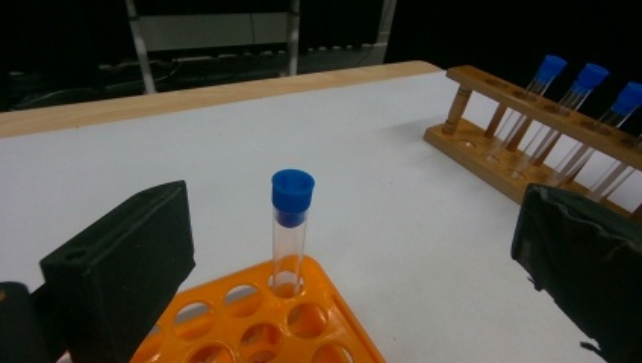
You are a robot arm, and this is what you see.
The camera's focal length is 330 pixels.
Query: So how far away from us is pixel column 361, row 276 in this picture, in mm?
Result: 230
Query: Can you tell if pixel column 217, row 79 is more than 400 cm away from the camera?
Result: no
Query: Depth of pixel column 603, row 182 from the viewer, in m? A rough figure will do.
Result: 0.28
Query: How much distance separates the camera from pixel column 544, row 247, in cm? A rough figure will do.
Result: 7
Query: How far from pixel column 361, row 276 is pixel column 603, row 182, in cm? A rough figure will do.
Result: 23
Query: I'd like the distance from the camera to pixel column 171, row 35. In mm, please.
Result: 1504
